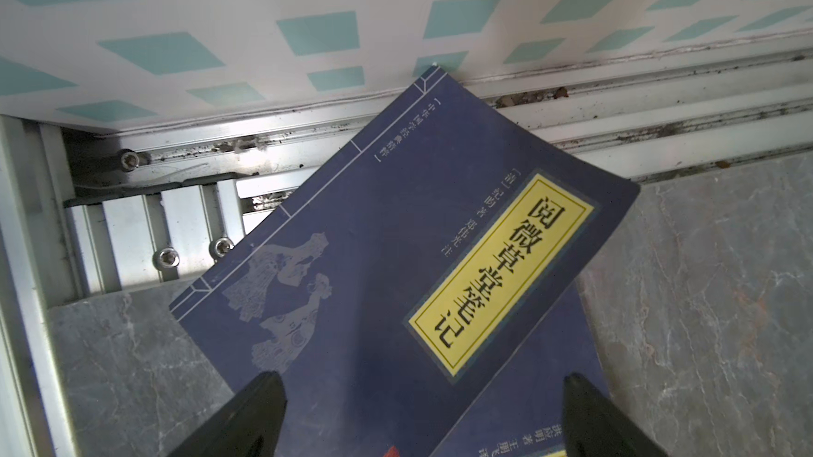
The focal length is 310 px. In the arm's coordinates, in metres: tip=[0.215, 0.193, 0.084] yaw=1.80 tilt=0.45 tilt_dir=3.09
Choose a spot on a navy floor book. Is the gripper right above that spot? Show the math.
Navy floor book: at (387, 288)
Going straight down, the gripper lands at: (401, 326)
Offset right in the picture ≈ -0.006 m
Offset up in the picture ≈ 0.015 m
Picture right, in the arm's axes = (cos(yaw), sin(yaw)) = (cos(1.80), sin(1.80)) = (-0.227, 0.974)
Picture up, in the arm's axes = (-sin(yaw), cos(yaw)) = (-0.974, -0.227)
Move = offset right · picture right + offset up · picture up = -0.006 · (-0.227, 0.974) + 0.015 · (-0.974, -0.227) = (-0.013, -0.009) m
Target = tip + move = (0.215, 0.193) + (-0.013, -0.009) = (0.202, 0.184) m
Distance to move = √((-0.013)² + (-0.009)²) = 0.016 m
Lined up (within 0.02 m)? 0.016 < 0.02, so yes
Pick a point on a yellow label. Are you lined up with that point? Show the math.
Yellow label: at (467, 306)
Going straight down, the gripper lands at: (401, 326)
Offset right in the picture ≈ 0.030 m
Offset up in the picture ≈ 0.009 m
Picture right, in the arm's axes = (cos(yaw), sin(yaw)) = (cos(1.80), sin(1.80)) = (-0.227, 0.974)
Picture up, in the arm's axes = (-sin(yaw), cos(yaw)) = (-0.974, -0.227)
Move = offset right · picture right + offset up · picture up = 0.030 · (-0.227, 0.974) + 0.009 · (-0.974, -0.227) = (-0.016, 0.027) m
Target = tip + move = (0.215, 0.193) + (-0.016, 0.027) = (0.199, 0.220) m
Distance to move = √((-0.016)² + 0.027²) = 0.031 m
Lined up (within 0.02 m)? 0.031 ≥ 0.02, so no
